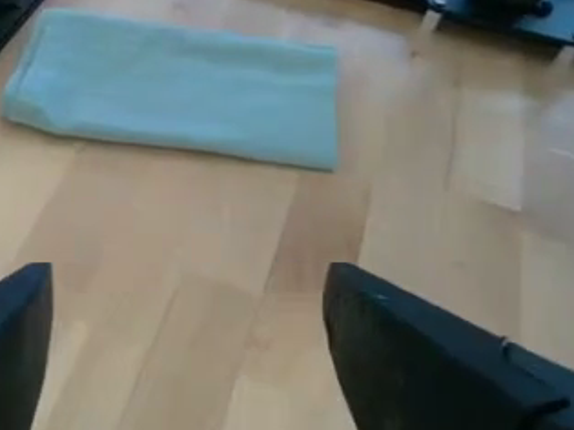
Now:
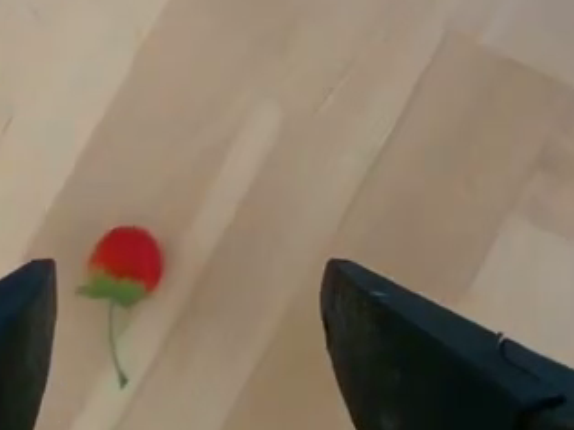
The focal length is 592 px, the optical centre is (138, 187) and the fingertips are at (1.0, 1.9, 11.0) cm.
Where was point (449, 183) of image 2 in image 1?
[197, 360]
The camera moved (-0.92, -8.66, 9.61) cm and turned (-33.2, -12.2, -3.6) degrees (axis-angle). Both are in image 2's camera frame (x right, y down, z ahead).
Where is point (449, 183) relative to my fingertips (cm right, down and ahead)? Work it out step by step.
Same point in image 1: (197, 360)
Lens distortion: small
Corrected for the turn = (197, 360) rotated by (33.2, 12.2, 3.6) degrees = (332, 14)
Shift in y = 14 − 183 = -169 px
Pixels from centre = 14 − 187 = -173 px
Depth = (focal length × move down − pixels from centre × move ahead) ÷ shift = (592 × (-8.66) − (-173) × 9.61) ÷ (-169) = (-5126.72 − (-1662.53)) ÷ (-169) = -3464.19 ÷ (-169) = 20.5 cm
Right of the camera = (x − centre x) × depth ÷ focal length = (449 − 138) × 20.5 ÷ 592 = 10.8 cm
Down from the camera = (y − centre y) × depth ÷ focal length = (183 − 187) × 20.5 ÷ 592 = -0.1 cm
Offset = (right, down, depth) − fingertips = (10.8, -0.1, 20.5) − (1.0, 1.9, 11.0) = (9.8, -2.0, 9.5) cm
Would closing now pinch that exact spot? no
